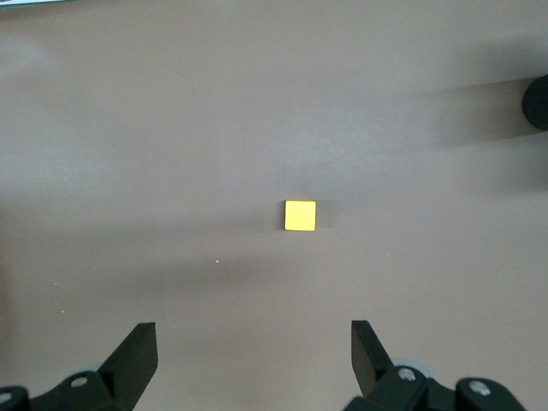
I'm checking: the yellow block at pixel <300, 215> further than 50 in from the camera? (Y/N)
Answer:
N
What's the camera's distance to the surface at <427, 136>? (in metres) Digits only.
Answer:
0.578
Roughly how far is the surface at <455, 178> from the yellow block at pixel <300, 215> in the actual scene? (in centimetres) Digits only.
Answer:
28.8
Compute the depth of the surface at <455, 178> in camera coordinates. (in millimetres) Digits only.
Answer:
583
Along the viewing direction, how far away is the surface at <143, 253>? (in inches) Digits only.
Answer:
24.2
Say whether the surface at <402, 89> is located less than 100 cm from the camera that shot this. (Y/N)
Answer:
Y
